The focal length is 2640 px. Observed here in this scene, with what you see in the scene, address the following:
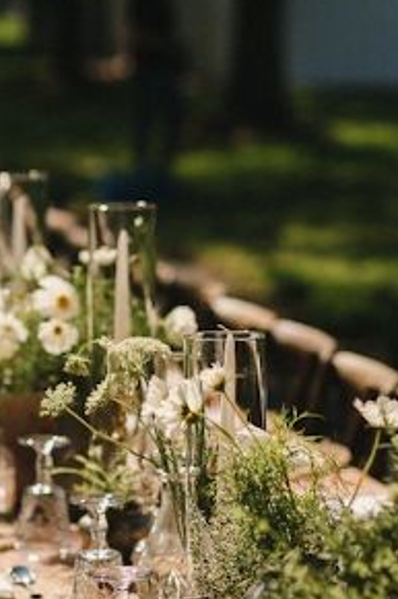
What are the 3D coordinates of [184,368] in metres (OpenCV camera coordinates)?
(-0.02, 0.11, 4.20)

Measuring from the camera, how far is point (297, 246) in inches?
739

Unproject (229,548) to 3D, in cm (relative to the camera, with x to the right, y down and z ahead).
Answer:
(4, 36, 384)

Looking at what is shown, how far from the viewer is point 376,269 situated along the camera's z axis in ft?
57.1

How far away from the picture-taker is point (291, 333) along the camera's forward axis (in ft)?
25.9

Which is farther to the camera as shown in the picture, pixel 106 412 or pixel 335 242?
pixel 335 242

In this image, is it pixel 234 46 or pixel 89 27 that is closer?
pixel 234 46

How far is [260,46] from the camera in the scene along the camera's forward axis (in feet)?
91.1

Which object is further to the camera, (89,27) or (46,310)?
(89,27)

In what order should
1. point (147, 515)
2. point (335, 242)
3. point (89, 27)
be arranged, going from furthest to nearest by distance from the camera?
point (89, 27) → point (335, 242) → point (147, 515)

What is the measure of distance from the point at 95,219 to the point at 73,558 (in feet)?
2.84

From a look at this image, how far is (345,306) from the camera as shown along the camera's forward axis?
15426 mm

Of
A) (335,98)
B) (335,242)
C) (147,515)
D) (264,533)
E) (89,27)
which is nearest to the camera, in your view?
(264,533)

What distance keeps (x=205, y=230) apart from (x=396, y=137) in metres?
10.3

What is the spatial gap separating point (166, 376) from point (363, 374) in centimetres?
267

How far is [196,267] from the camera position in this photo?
1733cm

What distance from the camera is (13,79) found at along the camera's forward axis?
45.3 m

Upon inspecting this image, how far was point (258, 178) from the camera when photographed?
24.1 metres

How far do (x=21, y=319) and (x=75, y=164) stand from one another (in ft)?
67.4

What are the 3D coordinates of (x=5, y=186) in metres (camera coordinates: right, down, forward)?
(-0.49, -0.28, 6.67)

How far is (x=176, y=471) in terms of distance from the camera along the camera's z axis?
14.1ft

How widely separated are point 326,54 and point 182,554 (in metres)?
37.9

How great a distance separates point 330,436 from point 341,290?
345 inches
